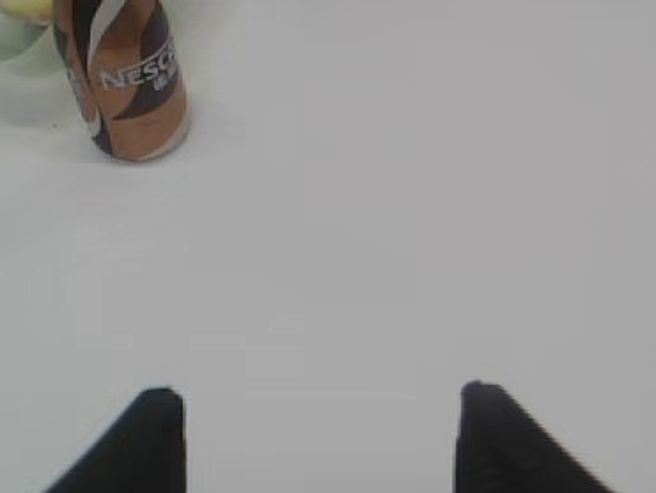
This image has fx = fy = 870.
Depth of the spot at <139, 272> from the viewer in mm? Answer in a sentence.
I'd estimate 435mm.
How much depth separates the spot at <646, 442> from the spot at <648, 238> in mm? Answer in a sentence.
My estimate is 62mm.
Distance of the spot at <617, 323> from the lens in mm? Answer in a sentence.
That's 408mm.
distance camera the spot at <335, 359>
Answer in mm. Answer in a sentence.
Its depth is about 401mm.
Give me the depth of the spot at <188, 126>. Answer in mm. Answer in a sentence.
The depth is 493mm.
Depth reading at the spot at <203, 4> in mm? Answer in a sentence.
The camera is 562mm from the spot at <203, 4>.
